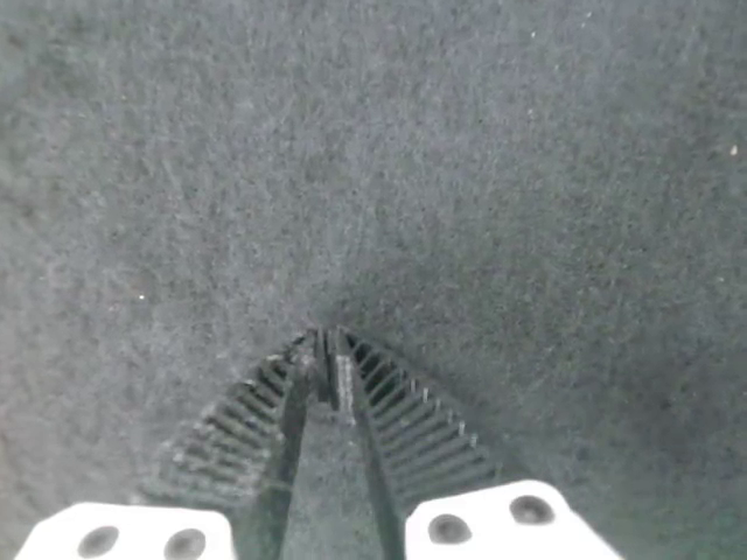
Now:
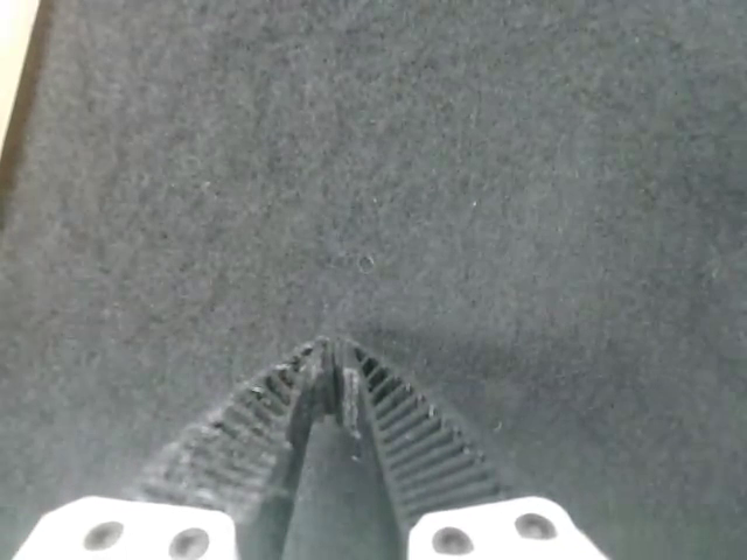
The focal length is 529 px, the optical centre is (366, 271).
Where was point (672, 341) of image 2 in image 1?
out of view
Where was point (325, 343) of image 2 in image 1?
moved
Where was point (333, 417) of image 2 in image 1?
moved
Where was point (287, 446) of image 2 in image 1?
on the gripper
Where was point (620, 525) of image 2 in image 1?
out of view
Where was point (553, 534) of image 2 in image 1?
on the gripper
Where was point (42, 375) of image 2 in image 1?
out of view
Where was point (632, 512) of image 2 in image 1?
out of view
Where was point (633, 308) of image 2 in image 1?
out of view
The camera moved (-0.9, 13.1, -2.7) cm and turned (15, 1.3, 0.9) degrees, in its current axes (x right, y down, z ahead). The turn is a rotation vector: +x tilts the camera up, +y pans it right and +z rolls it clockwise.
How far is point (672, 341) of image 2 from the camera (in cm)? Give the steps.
Same point in image 1: out of view, so can't triangulate
Depth ≈ 13.8 cm
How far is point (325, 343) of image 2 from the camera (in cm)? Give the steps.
Same point in image 1: it moved, so can't triangulate
Depth ≈ 12.3 cm
